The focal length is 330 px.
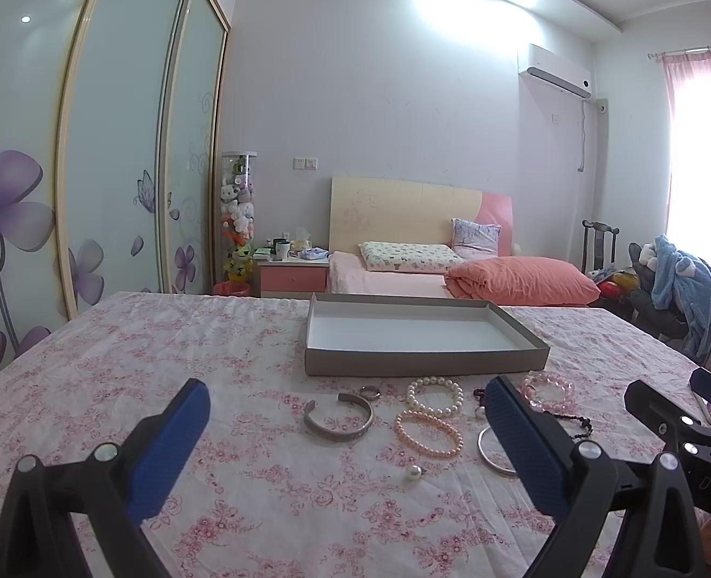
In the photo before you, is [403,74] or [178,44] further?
[403,74]

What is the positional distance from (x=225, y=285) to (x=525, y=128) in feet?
9.074

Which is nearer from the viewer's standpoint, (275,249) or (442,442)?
(442,442)

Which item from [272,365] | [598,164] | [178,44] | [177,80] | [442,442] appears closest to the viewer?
[442,442]

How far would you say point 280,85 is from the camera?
82.36 inches

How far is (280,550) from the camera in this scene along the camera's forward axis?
160 millimetres

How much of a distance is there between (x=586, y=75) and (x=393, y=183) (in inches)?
94.18

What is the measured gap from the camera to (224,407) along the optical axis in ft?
0.978

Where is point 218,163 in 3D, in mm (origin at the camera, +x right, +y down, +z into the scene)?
(-1009, -933, 2191)

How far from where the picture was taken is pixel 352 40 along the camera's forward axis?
2042 mm

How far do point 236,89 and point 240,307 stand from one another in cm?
223.9

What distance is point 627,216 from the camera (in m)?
2.212

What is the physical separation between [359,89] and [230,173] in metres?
1.138

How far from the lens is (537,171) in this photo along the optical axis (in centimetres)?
252.7

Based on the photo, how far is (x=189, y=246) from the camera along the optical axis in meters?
1.867

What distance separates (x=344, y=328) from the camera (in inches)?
19.90

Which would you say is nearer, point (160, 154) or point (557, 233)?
point (160, 154)

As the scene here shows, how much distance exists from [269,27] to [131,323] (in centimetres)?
257.5

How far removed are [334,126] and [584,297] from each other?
199.2 centimetres

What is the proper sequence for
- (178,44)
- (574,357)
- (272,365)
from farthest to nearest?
(178,44) → (574,357) → (272,365)

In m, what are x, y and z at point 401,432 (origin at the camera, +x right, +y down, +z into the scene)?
(0.043, 0.133, 0.285)

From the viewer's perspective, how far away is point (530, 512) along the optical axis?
0.187m

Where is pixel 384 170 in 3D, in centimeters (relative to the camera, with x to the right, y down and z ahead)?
(21.7, -89.1, 238.4)
